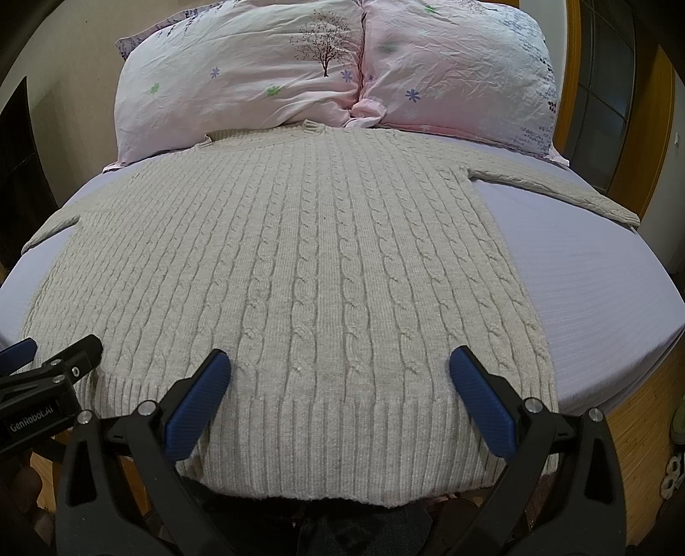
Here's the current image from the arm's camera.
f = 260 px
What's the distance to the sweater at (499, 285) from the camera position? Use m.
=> 0.142
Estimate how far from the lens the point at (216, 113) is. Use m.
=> 0.361
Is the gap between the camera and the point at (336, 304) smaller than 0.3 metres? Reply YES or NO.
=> YES
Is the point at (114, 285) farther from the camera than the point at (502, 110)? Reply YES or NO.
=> NO
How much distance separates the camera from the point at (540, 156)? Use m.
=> 0.428
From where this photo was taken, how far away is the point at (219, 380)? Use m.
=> 0.095
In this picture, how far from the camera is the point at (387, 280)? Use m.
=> 0.145
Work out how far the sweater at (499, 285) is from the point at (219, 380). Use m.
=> 0.158
